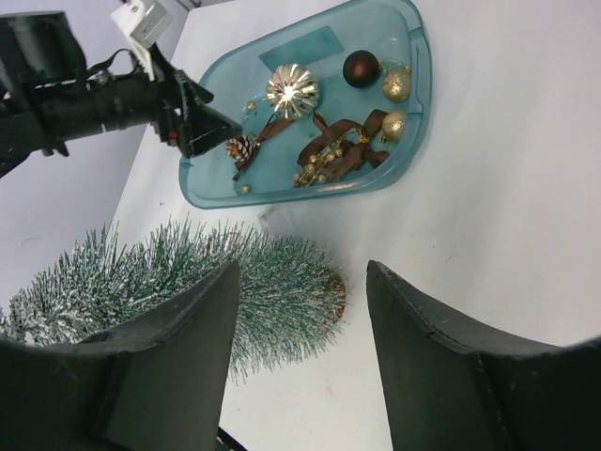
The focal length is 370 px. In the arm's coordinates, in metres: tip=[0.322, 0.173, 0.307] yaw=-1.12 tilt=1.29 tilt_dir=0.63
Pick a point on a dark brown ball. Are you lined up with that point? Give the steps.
Dark brown ball: pixel (362, 65)
Where the gripper would land if lowered vertically: (455, 324)
Offset right in the image ≈ -0.059 m
Offset up in the image ≈ 0.324 m
Image right, in the arm's axes = (cos(yaw), sin(yaw)) = (cos(-1.12), sin(-1.12)) = (0.436, -0.900)
Image up, in the arm's axes = (-sin(yaw), cos(yaw)) = (0.900, 0.436)
Move = offset right × image right + offset up × image up = -0.059 × (0.436, -0.900) + 0.324 × (0.900, 0.436) = (0.266, 0.194) m
Target = tip + move = (0.322, 0.173) + (0.266, 0.194) = (0.588, 0.367) m
Length of the move = √(0.266² + 0.194²) = 0.329 m
Lined up (within 0.02 m)? 0.329 ≥ 0.02, so no
